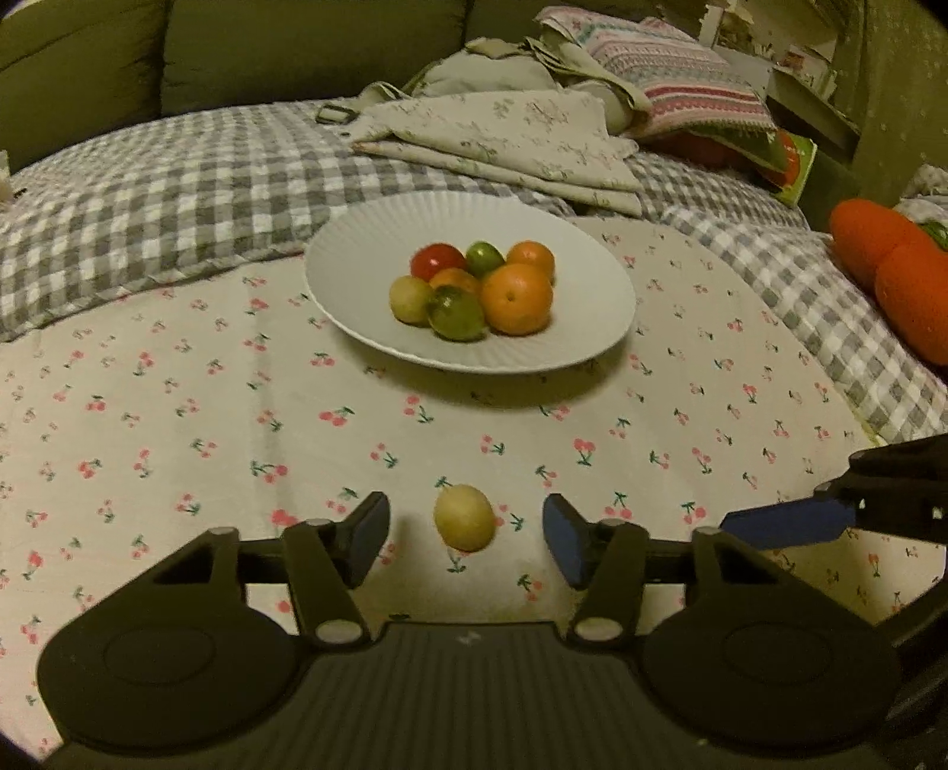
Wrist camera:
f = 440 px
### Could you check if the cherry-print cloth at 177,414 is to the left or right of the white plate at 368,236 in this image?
Left.

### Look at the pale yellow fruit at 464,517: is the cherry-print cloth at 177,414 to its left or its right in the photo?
Left.

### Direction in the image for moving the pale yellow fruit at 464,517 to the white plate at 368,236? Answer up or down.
Up.

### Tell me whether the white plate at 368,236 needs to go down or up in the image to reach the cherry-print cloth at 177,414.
Down.

